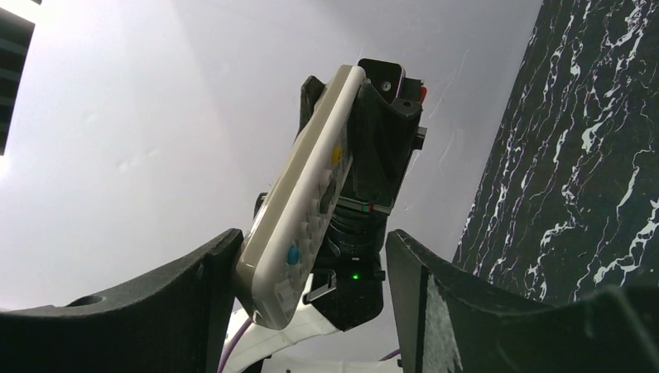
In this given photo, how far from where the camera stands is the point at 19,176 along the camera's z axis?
72.9cm

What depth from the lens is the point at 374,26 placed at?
729mm

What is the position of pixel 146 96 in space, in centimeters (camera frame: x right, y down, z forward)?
(-36.8, -18.1, 72.4)

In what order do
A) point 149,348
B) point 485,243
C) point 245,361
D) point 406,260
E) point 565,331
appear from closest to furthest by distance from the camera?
point 565,331 < point 149,348 < point 406,260 < point 245,361 < point 485,243

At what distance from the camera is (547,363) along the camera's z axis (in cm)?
4.6

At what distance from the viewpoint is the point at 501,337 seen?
51 mm

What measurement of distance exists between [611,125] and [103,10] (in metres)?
0.881

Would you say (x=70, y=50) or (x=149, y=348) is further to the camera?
(x=70, y=50)

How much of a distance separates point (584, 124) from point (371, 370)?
0.454m

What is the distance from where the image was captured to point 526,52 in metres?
0.726

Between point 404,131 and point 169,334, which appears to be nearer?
point 169,334

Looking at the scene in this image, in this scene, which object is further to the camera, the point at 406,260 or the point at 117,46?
the point at 117,46

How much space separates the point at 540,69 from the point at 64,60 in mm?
914

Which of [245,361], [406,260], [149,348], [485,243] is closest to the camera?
[149,348]

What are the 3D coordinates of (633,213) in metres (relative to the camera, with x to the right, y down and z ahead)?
(0.335, 0.030, 0.387)

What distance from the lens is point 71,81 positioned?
0.715m

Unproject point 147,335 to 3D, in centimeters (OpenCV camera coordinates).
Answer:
(-3.7, 3.0, 7.1)

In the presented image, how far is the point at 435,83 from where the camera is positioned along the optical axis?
2.443ft

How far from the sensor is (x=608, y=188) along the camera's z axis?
0.429 meters

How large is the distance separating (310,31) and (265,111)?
0.184 m

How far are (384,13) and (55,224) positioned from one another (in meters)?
0.806

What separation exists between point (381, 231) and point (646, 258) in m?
0.284

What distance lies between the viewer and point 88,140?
72.8 centimetres
